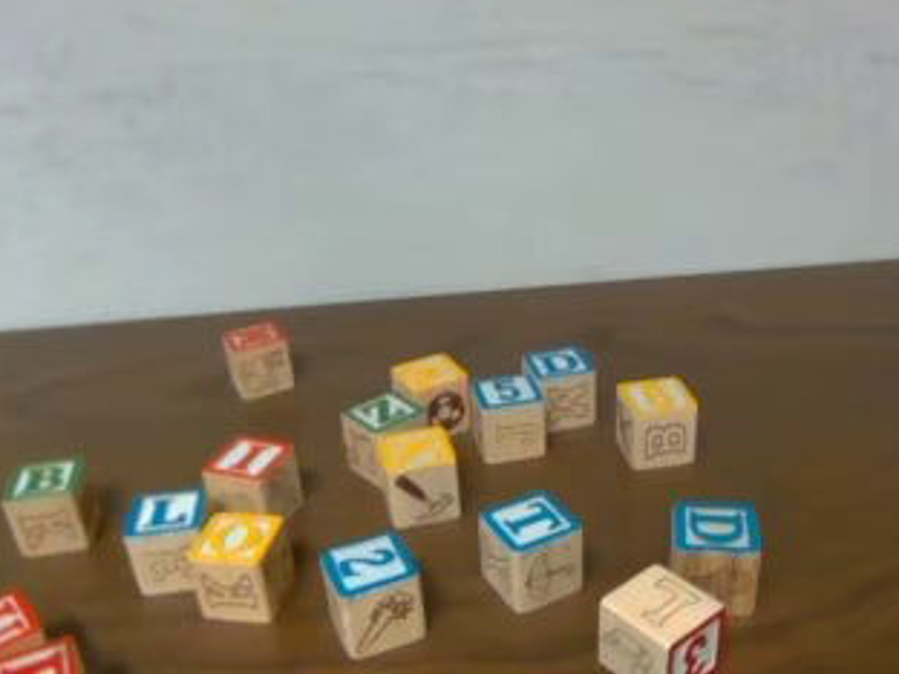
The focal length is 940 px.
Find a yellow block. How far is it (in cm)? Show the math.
Location: (237, 534)
Edge pixels: (197, 538), (275, 538)
Span in the image = 275 - 197 = 78 px
Real span: about 3.0 cm
Depth = focal length * real span / span in the image = 940 * 3.0 / 78 = 36.2 cm
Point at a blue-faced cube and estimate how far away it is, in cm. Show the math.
Location: (531, 528)
Edge pixels: (513, 500), (550, 599)
Span in the image = sqrt((550 - 513)^2 + (599 - 500)^2) = 106 px
Real span: about 4.0 cm
Depth = focal length * real span / span in the image = 940 * 4.0 / 106 = 35.5 cm
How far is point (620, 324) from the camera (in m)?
0.567
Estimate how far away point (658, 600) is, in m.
0.309
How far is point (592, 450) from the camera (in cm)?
44.8
